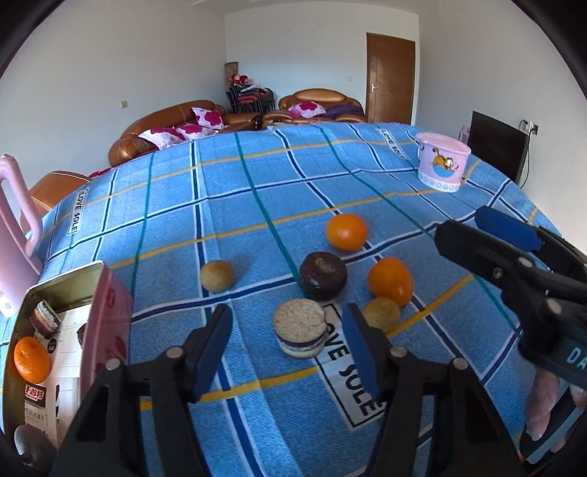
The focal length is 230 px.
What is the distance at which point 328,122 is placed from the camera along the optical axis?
1.292 ft

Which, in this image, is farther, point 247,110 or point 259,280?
point 247,110

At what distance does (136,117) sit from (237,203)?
2.77m

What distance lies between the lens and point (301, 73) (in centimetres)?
303.5

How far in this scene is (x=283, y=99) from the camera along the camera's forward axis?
3.17 meters

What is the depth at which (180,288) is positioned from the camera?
179mm

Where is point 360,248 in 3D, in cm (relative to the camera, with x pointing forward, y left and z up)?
(20.9, -7.0, 0.2)

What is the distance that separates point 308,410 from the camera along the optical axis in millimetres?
106

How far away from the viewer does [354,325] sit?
0.307ft

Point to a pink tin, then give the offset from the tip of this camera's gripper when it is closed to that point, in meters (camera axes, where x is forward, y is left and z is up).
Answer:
(106, 312), offset (-0.009, 0.133, -0.011)

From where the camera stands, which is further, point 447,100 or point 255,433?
point 447,100

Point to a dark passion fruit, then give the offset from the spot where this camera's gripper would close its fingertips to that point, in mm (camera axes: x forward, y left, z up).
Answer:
[323,275], offset (30, -26, 17)

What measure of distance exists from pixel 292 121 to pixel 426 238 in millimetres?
3076

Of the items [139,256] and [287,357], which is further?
[139,256]

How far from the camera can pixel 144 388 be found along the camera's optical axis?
0.06 m

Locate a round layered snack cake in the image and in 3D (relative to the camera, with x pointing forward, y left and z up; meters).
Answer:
(299, 332), at (0.119, -0.007, -0.045)

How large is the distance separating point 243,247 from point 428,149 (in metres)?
0.33

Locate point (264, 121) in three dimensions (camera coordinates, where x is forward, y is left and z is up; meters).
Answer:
(2.900, 0.331, 1.901)

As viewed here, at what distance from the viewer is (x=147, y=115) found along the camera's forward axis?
1881mm

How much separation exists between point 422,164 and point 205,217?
0.36 meters
